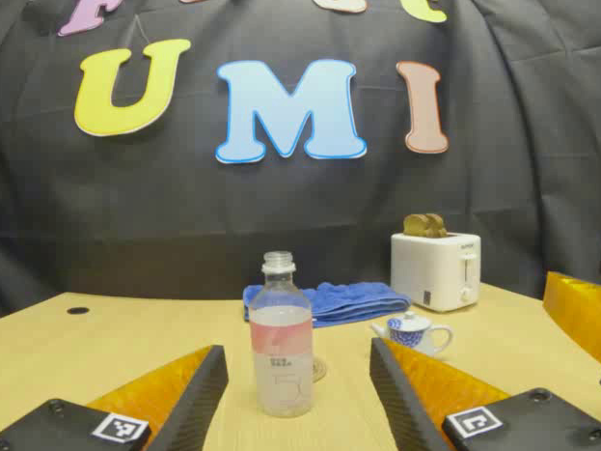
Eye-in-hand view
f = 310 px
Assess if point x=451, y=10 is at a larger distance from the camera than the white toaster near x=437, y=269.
yes
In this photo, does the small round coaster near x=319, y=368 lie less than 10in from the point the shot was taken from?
no
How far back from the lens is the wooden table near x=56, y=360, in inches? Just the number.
13.1
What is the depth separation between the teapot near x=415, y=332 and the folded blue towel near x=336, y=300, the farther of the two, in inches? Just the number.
10.6
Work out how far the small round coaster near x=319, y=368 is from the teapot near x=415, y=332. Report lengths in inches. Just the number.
5.6
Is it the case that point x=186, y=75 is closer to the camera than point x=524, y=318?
no
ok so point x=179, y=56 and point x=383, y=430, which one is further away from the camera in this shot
point x=179, y=56
